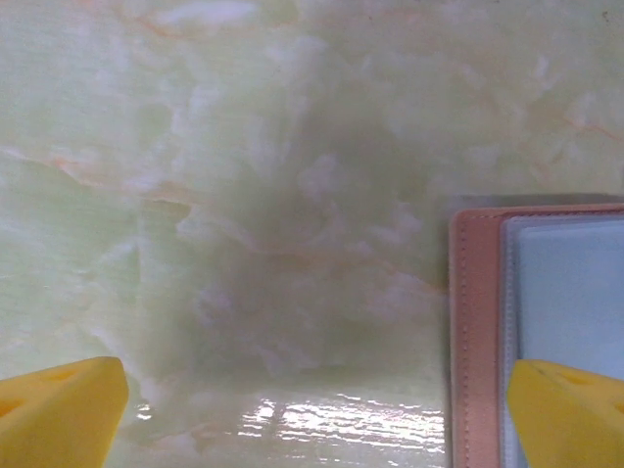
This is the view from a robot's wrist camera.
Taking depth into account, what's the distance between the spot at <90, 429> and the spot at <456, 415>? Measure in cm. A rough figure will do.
About 11 centimeters apart.

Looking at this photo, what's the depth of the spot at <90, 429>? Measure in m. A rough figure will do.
The spot at <90, 429> sits about 0.08 meters away.

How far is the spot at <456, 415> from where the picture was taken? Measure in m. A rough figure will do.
I'd say 0.13 meters.

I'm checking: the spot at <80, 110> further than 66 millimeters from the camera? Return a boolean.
true

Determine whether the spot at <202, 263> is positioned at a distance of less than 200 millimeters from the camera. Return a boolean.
true

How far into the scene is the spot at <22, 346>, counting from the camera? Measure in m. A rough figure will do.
Around 0.12 meters.

